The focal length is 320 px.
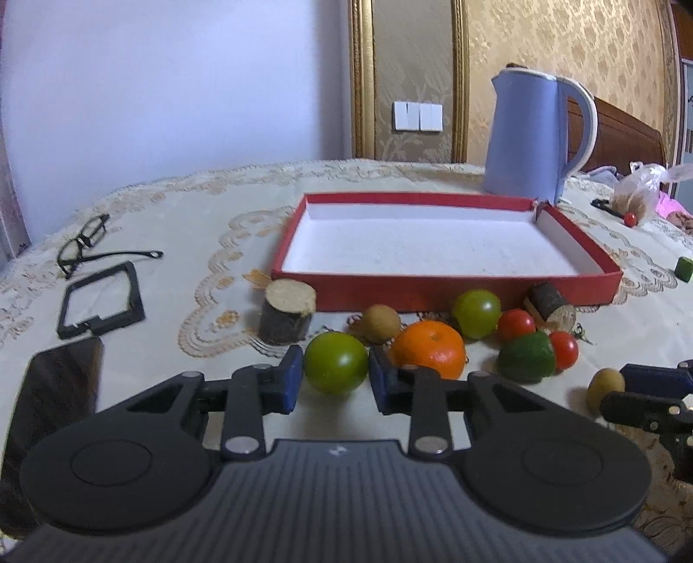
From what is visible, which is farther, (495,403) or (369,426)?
(369,426)

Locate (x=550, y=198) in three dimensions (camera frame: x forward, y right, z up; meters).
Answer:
(0.452, 0.363, 0.129)

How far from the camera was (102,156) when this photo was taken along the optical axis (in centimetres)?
77.6

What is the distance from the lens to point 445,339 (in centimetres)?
16.9

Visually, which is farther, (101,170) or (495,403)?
(101,170)

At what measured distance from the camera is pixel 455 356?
0.542 ft

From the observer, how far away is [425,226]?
36.8 centimetres

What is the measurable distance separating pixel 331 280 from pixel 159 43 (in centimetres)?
98.1

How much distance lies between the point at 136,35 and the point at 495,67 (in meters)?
1.232

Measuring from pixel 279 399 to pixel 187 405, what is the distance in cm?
3.1

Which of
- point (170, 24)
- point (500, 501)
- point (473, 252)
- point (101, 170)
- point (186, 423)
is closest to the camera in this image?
point (500, 501)

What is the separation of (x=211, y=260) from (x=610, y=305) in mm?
405

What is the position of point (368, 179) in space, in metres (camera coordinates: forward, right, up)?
(0.568, 0.056, 0.172)

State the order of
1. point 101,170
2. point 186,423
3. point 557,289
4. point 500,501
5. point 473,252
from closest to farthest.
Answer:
point 500,501 < point 186,423 < point 557,289 < point 473,252 < point 101,170

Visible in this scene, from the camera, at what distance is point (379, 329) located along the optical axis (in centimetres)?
20.1

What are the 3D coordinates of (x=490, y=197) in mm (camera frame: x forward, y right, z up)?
(375, 197, 99)

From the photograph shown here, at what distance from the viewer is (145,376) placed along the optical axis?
7.10 inches

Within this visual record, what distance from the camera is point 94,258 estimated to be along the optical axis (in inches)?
11.52

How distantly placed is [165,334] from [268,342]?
0.276 ft

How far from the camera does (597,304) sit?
0.231 metres

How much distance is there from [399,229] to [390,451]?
12.73 inches

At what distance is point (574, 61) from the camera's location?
0.950 m

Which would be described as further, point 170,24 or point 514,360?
point 170,24
